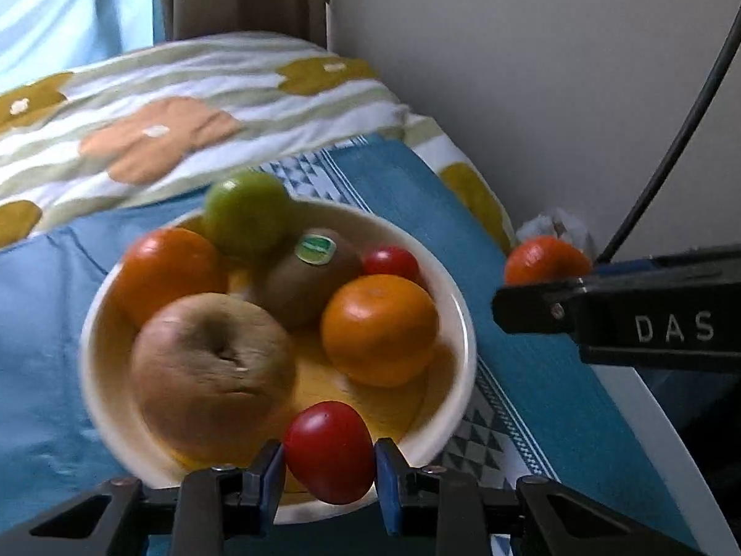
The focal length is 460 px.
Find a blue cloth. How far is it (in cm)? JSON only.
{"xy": [28, 15], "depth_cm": 88.1}
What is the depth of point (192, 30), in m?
1.10
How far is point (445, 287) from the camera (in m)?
0.25
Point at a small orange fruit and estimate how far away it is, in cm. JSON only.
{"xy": [381, 321], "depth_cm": 20.8}
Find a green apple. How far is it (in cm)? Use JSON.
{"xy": [247, 210], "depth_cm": 23.6}
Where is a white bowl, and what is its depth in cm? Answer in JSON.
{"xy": [107, 332], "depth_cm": 21.8}
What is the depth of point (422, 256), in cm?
25.9
